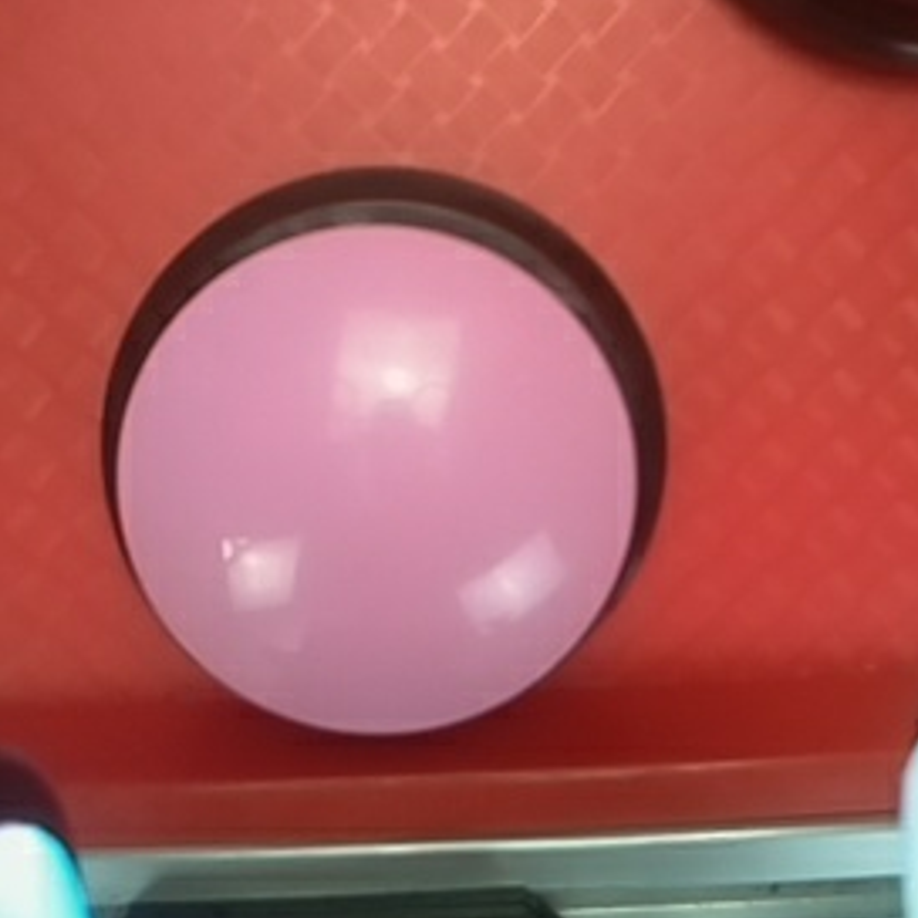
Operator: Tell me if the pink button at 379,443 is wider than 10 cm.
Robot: Nope
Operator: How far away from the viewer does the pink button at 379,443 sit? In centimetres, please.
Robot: Somewhere near 14.6 cm.
